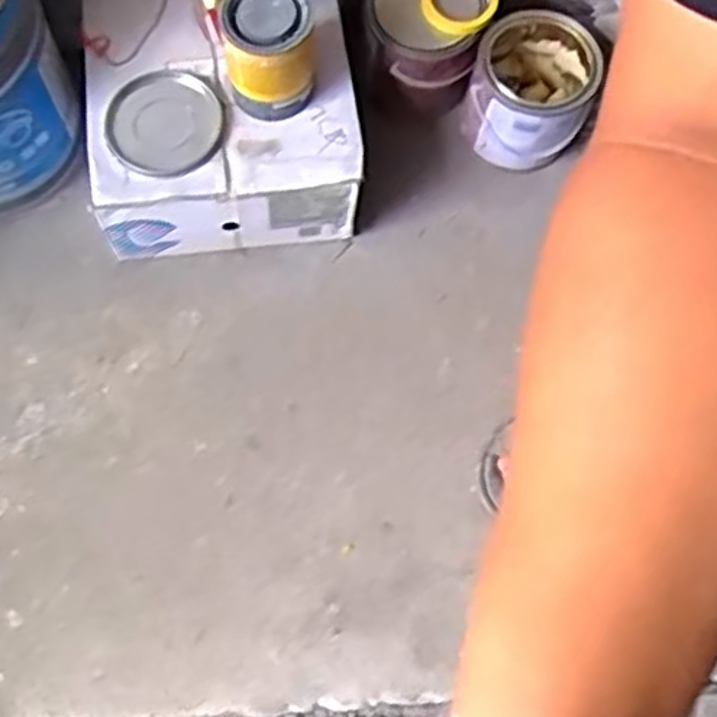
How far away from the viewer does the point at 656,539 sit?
221 mm

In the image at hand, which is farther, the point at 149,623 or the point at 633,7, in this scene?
the point at 149,623

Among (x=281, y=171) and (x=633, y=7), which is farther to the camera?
(x=281, y=171)

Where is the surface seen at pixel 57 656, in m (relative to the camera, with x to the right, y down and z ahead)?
(-0.365, 0.361, 1.046)

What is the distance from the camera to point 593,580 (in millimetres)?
219

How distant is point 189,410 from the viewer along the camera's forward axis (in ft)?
3.74

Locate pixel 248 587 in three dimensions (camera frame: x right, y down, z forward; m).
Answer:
(-0.137, 0.284, 1.089)

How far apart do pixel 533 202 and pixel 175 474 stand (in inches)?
24.72

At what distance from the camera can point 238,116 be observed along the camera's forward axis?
109.7 cm

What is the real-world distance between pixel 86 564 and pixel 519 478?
948 millimetres

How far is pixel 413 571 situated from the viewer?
108.4 centimetres

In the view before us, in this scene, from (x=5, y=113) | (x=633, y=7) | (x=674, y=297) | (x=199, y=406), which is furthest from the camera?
(x=199, y=406)

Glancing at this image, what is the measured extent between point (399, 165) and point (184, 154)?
13.75 inches

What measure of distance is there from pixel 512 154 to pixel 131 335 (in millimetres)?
584

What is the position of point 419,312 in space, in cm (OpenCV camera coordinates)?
(8.2, -6.4, 120.3)

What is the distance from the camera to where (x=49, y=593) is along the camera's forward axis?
1068 millimetres

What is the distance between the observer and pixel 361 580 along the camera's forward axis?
1086 mm

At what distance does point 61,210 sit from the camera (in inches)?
48.96

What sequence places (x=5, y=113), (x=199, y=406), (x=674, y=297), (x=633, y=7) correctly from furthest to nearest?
(x=199, y=406), (x=5, y=113), (x=633, y=7), (x=674, y=297)

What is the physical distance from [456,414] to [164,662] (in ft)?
1.56

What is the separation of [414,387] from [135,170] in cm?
45.4

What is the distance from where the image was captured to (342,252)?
1227 mm
